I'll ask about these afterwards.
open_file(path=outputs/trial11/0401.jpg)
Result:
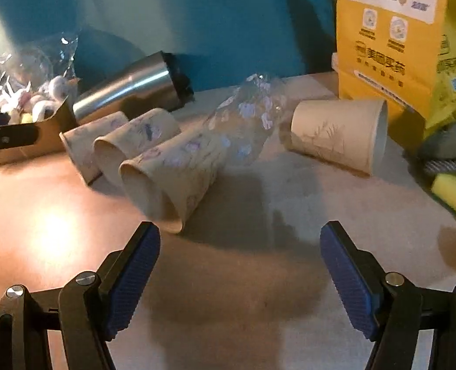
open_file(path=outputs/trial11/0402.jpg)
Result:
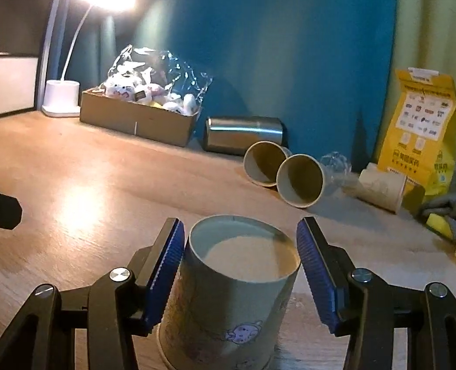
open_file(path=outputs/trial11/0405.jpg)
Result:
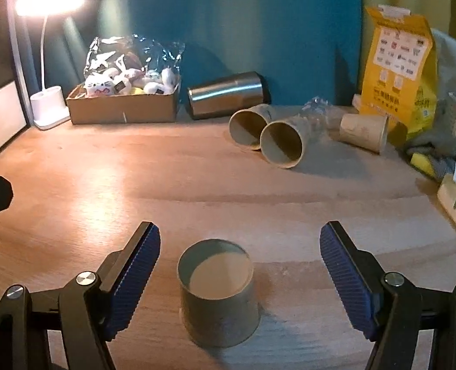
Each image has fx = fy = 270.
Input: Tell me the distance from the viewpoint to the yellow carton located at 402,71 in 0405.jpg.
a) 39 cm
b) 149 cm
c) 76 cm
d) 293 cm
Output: a) 39 cm
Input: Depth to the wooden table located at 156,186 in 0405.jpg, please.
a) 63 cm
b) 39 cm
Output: b) 39 cm
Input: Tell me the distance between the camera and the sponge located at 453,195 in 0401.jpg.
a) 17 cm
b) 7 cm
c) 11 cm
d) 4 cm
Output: a) 17 cm
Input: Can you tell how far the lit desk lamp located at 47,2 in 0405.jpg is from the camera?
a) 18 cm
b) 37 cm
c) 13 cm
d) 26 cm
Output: b) 37 cm
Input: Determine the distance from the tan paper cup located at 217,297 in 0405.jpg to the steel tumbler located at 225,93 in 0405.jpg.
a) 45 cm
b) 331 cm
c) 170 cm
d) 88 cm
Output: a) 45 cm
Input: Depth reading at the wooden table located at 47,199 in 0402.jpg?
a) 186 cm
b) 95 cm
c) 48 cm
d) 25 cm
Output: d) 25 cm
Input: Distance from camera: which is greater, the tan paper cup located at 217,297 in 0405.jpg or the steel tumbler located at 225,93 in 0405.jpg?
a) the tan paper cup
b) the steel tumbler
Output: b) the steel tumbler
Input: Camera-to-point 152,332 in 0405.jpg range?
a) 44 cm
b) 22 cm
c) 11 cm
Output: b) 22 cm
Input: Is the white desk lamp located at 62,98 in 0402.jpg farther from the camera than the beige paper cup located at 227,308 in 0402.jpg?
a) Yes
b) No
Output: a) Yes
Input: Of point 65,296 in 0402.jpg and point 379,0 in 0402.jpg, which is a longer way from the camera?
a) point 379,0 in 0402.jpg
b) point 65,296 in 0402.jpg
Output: a) point 379,0 in 0402.jpg
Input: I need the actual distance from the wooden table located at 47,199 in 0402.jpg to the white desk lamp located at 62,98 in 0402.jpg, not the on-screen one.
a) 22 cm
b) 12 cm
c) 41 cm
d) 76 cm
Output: c) 41 cm
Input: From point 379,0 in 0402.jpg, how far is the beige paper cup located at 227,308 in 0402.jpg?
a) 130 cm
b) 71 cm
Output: b) 71 cm
